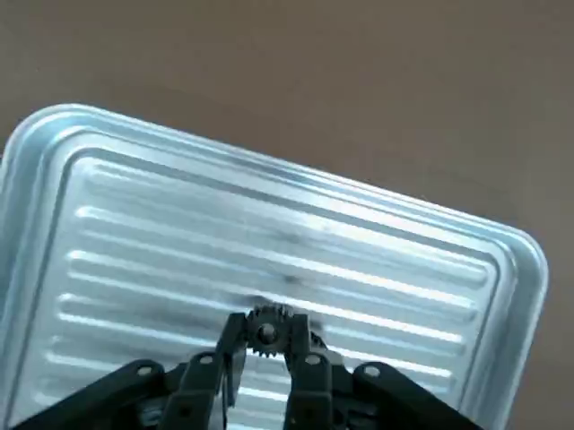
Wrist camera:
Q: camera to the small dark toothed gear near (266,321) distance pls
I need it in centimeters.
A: 14.8 cm
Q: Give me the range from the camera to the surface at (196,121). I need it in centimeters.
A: 15.8 cm
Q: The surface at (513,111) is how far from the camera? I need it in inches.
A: 7.0 in
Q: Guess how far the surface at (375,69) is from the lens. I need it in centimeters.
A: 16.7 cm
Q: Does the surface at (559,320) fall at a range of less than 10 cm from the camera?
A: nope
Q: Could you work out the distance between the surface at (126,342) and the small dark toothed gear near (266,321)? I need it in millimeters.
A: 68 mm
